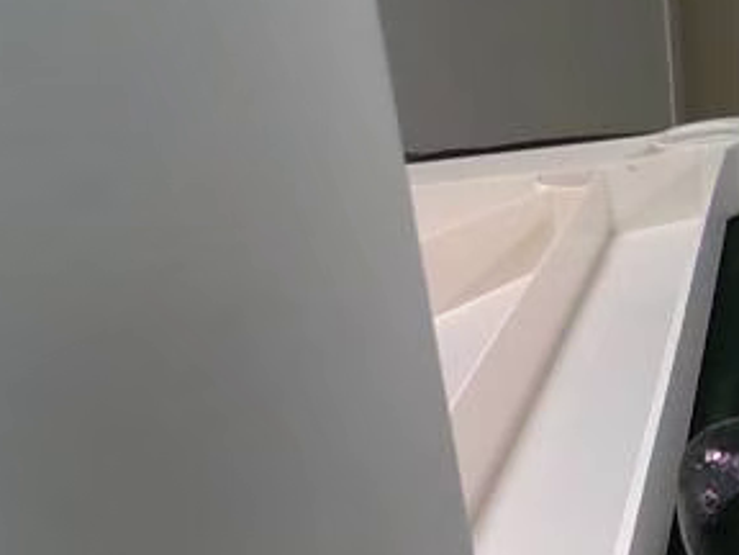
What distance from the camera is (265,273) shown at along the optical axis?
53 millimetres

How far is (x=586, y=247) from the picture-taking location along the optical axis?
0.458 meters

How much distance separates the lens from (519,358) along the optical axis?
34.5 centimetres

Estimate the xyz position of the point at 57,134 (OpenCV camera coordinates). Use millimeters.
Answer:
(-15, -7, 49)

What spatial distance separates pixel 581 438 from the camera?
298 millimetres

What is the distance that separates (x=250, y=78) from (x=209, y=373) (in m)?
0.015

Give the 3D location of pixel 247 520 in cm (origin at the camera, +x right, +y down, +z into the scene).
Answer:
(-0.7, 1.3, 5.4)

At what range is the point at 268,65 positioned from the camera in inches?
2.08

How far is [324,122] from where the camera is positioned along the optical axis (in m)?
0.055

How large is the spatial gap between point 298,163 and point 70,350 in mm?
15

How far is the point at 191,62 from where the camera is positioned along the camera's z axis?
5.1 cm

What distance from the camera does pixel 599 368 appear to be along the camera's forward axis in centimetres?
34.8

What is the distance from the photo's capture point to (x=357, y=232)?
0.186 feet

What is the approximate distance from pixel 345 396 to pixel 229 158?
0.047ft

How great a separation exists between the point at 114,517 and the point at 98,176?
0.018 meters

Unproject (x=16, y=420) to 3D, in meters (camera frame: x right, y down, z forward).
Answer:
(-0.018, 0.007, 0.051)

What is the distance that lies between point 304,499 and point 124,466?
0.010m
